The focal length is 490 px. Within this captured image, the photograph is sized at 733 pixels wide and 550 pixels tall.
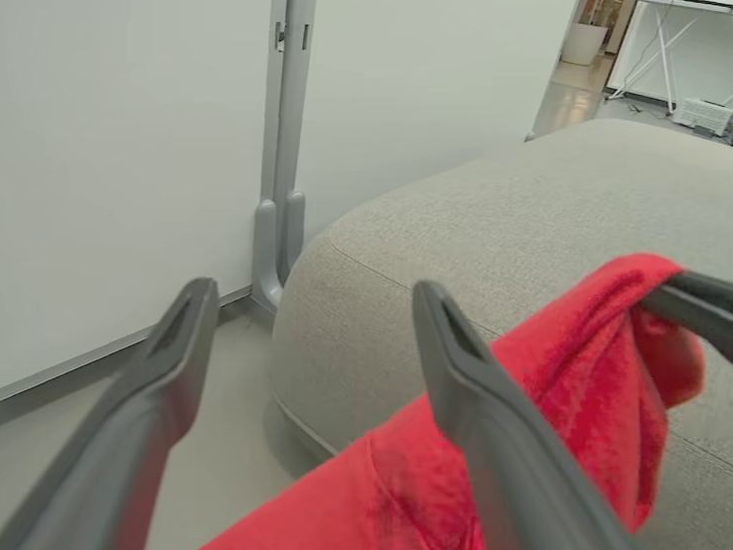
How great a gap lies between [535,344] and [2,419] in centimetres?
72.8

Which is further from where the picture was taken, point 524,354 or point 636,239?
point 636,239

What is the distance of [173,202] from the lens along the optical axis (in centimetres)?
63.3

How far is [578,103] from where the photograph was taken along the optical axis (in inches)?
153.57

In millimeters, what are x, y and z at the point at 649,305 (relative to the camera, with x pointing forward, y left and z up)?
(132, -71, -8)

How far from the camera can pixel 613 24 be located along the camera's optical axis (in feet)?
14.234

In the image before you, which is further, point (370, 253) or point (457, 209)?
point (457, 209)

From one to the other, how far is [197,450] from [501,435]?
63.9cm

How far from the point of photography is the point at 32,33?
1.367ft

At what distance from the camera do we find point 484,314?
0.426 meters

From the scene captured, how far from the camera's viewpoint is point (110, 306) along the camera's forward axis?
0.625 metres

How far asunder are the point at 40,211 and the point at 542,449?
58.3cm

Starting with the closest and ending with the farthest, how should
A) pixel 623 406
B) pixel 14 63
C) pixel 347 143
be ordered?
pixel 623 406, pixel 14 63, pixel 347 143

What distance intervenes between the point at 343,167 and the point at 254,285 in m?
0.270

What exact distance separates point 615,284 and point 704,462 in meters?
0.300

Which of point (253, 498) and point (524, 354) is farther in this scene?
point (253, 498)

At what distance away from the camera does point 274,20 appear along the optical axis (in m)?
0.638

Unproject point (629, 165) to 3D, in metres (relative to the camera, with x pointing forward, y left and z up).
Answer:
(0.776, -0.391, 0.165)

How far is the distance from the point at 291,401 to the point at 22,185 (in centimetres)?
38.0

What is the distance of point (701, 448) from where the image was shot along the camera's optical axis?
0.352 metres

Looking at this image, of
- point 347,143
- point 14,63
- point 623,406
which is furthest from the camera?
point 347,143

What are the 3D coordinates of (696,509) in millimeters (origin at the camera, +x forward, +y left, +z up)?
(345, -218, -156)

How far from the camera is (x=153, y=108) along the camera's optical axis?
1.806 ft
